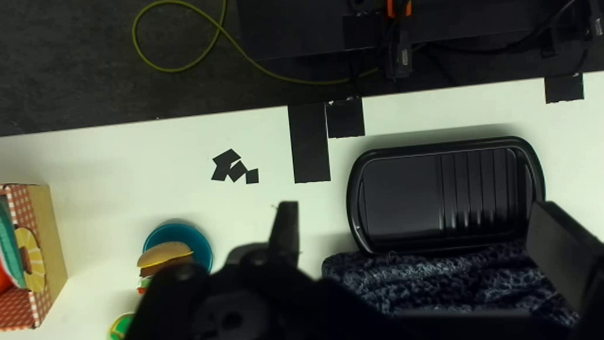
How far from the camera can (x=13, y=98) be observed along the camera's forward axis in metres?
1.510

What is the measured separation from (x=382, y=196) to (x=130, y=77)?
45.70 inches

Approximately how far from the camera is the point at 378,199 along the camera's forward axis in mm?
590

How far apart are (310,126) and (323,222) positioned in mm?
139

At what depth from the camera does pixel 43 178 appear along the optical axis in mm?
643

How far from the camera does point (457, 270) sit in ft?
1.766

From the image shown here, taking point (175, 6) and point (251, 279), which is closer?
point (251, 279)

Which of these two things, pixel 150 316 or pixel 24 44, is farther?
pixel 24 44

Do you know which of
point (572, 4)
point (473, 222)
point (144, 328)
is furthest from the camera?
point (473, 222)

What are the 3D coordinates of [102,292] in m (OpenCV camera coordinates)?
(-0.296, 0.183, 0.662)

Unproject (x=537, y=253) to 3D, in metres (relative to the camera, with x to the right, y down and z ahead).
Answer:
(0.083, 0.030, 0.147)

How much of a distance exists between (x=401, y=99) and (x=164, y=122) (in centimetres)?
33.1

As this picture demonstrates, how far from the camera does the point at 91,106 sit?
1.491 m

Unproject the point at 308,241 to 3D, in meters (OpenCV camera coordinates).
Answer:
(0.010, 0.104, 0.620)

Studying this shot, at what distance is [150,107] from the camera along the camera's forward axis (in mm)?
1475

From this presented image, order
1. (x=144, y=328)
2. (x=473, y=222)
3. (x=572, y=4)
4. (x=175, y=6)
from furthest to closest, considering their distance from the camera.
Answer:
(x=175, y=6)
(x=473, y=222)
(x=572, y=4)
(x=144, y=328)

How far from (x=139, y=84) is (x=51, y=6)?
371 mm

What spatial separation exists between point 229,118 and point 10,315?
1.267 ft

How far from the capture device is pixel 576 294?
0.124 metres

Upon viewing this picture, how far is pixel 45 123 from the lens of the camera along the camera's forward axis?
4.971ft

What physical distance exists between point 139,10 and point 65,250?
1.011 meters

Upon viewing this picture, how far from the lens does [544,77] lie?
1.798 ft
